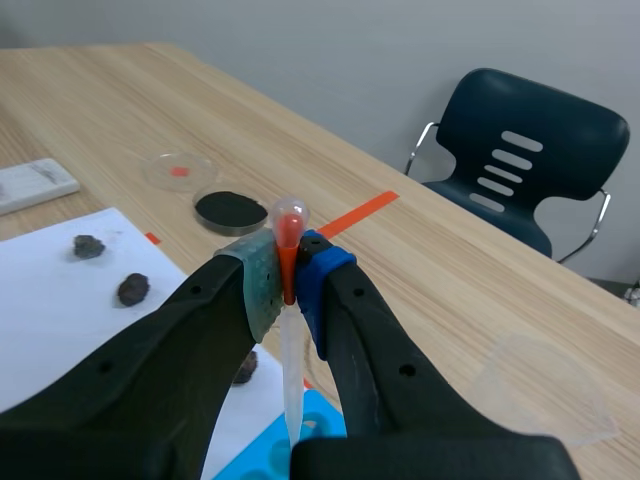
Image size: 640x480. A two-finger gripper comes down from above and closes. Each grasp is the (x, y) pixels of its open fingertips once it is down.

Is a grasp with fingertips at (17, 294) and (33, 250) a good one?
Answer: No

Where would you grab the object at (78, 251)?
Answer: [[59, 248], [119, 254]]

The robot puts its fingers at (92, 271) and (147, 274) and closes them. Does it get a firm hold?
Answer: No

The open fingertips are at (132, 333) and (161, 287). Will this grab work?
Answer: No

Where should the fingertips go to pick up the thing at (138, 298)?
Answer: [[104, 298], [162, 288]]

